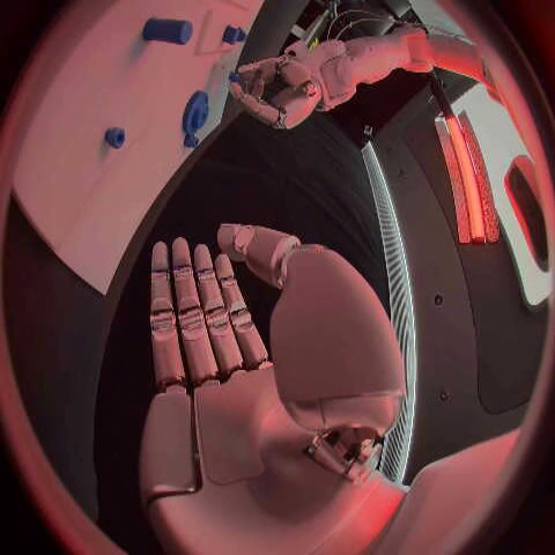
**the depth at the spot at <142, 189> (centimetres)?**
15.0

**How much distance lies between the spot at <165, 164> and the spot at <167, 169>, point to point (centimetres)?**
1.0

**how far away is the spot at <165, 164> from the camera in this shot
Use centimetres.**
18.2

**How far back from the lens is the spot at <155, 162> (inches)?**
6.0

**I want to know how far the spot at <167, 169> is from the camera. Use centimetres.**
19.1

